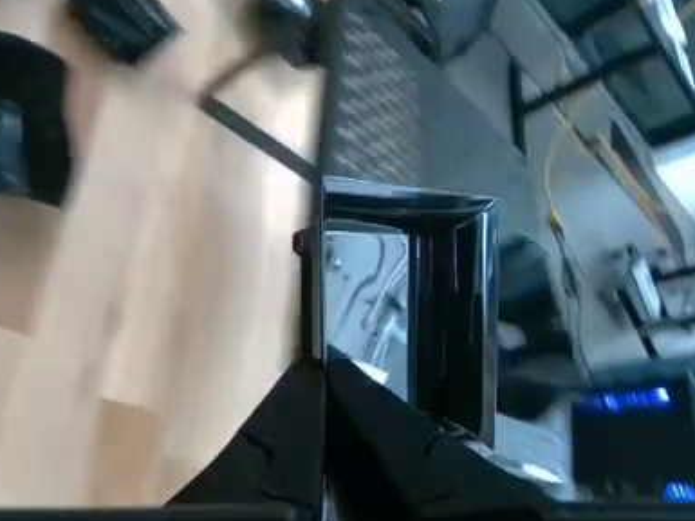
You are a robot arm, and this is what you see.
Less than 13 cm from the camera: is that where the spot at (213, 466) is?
yes
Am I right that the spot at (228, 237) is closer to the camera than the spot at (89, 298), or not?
no
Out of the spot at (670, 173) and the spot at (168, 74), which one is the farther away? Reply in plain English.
I'd go with the spot at (670, 173).
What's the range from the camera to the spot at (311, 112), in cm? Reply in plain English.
That's 50 cm.
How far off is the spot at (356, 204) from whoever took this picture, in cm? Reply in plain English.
Depth: 13 cm.
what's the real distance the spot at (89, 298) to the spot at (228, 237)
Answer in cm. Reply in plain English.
I get 11 cm.
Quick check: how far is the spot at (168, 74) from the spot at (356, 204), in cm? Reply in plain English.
The distance is about 31 cm.
